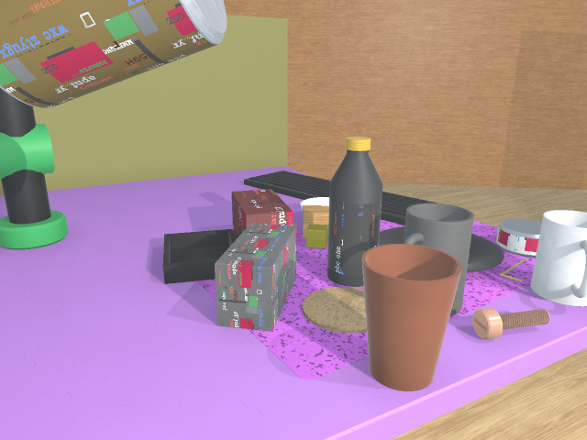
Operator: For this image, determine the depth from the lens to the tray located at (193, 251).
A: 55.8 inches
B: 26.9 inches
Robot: B
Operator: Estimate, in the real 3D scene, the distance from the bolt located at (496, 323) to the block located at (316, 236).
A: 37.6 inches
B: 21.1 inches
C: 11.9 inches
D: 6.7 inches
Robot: C
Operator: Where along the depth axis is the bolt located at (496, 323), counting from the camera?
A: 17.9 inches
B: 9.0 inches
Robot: A
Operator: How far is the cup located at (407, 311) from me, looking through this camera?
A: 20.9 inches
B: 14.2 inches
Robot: B
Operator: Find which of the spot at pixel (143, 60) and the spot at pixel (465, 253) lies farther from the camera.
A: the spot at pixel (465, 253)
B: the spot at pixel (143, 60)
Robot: A
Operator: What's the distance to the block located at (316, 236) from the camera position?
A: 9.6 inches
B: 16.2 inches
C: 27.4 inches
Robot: C
